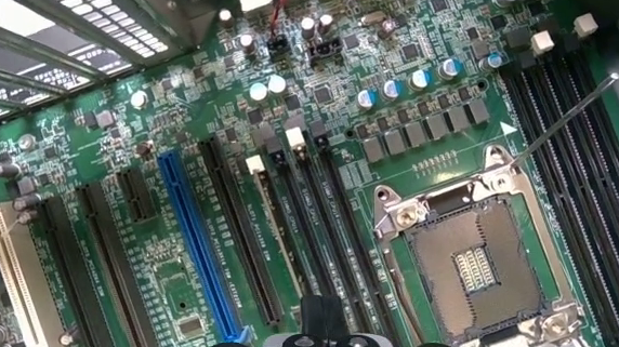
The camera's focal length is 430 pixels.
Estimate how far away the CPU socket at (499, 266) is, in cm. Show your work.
True size: about 7.7 cm
Endpoints: (398, 302), (554, 247)
Size in the image = sqrt((554 - 398)^2 + (302 - 247)^2) = 165 px
Distance = focal length * true size / size in the image = 430 * 7.7 / 165 = 20.1 cm
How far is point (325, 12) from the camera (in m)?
0.204
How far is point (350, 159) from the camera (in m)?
0.202
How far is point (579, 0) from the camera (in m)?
0.200
